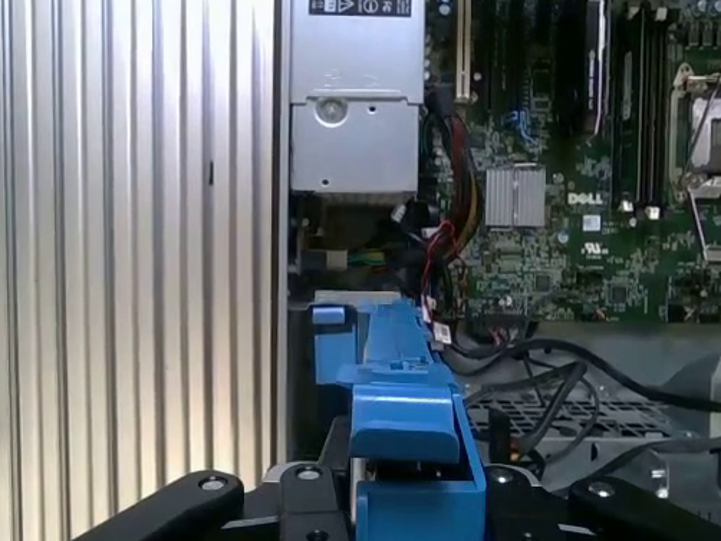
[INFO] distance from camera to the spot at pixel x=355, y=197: 30 centimeters
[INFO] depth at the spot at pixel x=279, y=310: 28 centimeters
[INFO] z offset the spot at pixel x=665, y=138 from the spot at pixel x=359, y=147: 14 centimeters
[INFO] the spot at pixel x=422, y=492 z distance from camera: 11 centimeters
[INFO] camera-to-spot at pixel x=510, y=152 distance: 42 centimeters
